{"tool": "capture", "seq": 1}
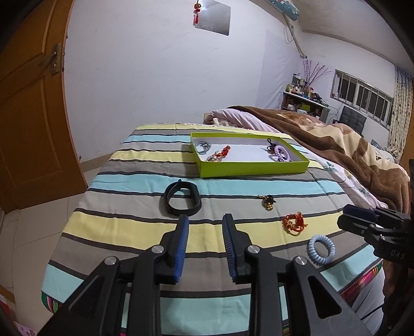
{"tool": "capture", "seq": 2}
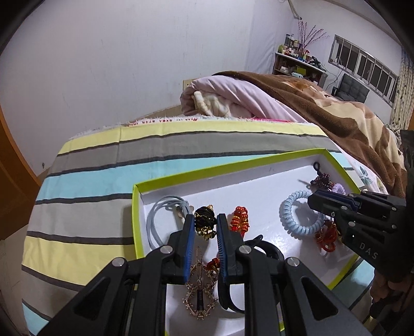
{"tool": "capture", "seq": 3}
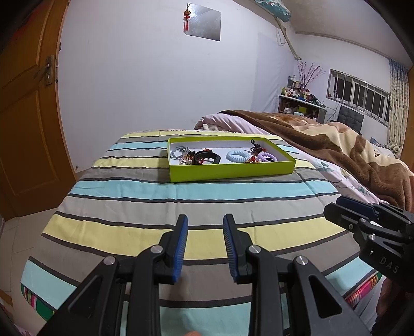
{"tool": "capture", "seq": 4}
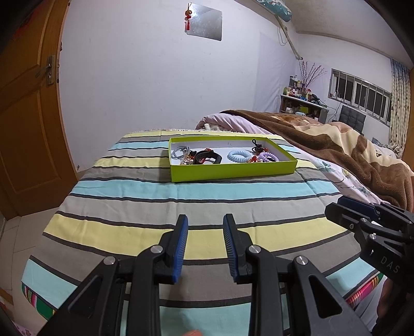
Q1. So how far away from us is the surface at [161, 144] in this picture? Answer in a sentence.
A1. The z-distance from the camera to the surface at [161, 144] is 433 millimeters.

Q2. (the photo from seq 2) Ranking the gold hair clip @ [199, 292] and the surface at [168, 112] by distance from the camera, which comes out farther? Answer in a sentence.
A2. Between the gold hair clip @ [199, 292] and the surface at [168, 112], the object deeper in the scene is the surface at [168, 112].

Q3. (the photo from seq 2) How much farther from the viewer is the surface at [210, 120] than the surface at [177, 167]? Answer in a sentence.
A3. The depth gap between the surface at [177, 167] and the farther surface at [210, 120] is 77 millimeters.

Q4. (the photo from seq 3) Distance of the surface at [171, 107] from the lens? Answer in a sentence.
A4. The camera is separated from the surface at [171, 107] by 1323 millimeters.

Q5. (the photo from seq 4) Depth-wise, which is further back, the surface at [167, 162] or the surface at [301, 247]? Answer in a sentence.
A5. Of the surface at [167, 162] and the surface at [301, 247], the one sitting further away is the surface at [167, 162].

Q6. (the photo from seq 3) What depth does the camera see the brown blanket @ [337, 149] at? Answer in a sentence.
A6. The estimated depth of the brown blanket @ [337, 149] from the camera is 618 millimeters.

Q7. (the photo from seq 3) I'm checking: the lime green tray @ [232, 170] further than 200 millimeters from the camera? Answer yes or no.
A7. yes

